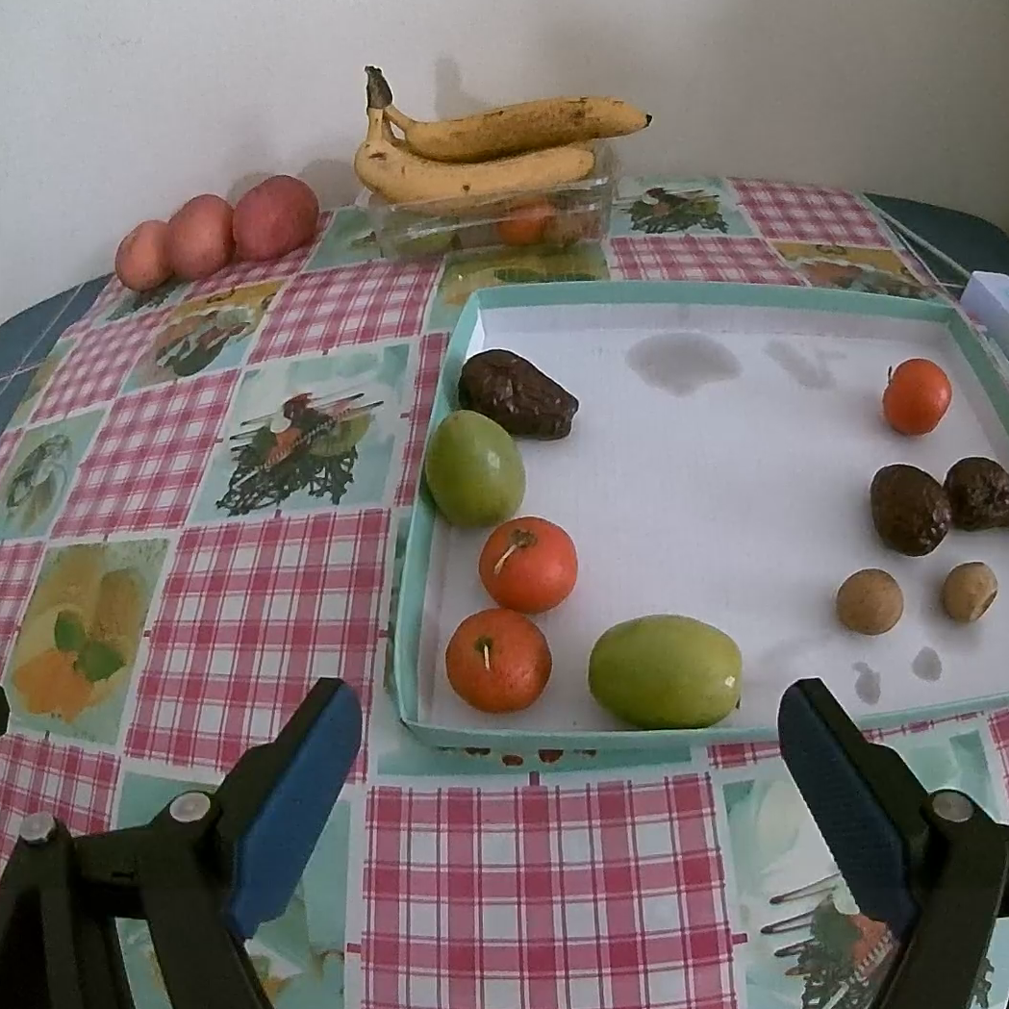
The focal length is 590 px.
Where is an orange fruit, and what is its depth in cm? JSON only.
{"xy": [496, 653], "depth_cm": 18.7}
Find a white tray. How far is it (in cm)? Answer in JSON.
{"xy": [715, 501], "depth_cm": 24.9}
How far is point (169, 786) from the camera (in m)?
0.185
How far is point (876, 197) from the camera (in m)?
0.459
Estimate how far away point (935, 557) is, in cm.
22.6
